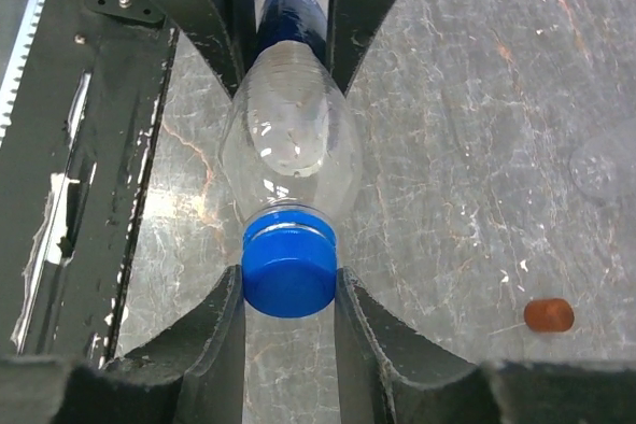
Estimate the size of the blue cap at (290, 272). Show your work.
True size ≈ 3.4 cm
Endpoints: (290, 210), (290, 318)
Apparent size = 318 - 210 = 108 px
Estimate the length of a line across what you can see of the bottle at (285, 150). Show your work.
True size ≈ 5.4 cm
Endpoints: (221, 162), (359, 137)
Apparent size = √((359 - 221)² + (162 - 137)²) = 140 px
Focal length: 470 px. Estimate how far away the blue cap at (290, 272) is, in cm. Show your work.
Depth = focal length · true size / apparent size = 470 · 3.4 / 108 = 14.8 cm
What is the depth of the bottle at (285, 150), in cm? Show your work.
Depth = focal length · true size / apparent size = 470 · 5.4 / 140 = 18.1 cm
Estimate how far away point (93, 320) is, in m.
0.357
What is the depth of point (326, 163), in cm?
17.0
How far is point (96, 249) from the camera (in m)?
0.370
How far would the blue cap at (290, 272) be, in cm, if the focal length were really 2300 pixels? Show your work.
Depth = focal length · true size / apparent size = 2300 · 3.4 / 108 = 72.4 cm
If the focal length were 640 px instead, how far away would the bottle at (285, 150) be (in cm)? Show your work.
Depth = focal length · true size / apparent size = 640 · 5.4 / 140 = 24.7 cm
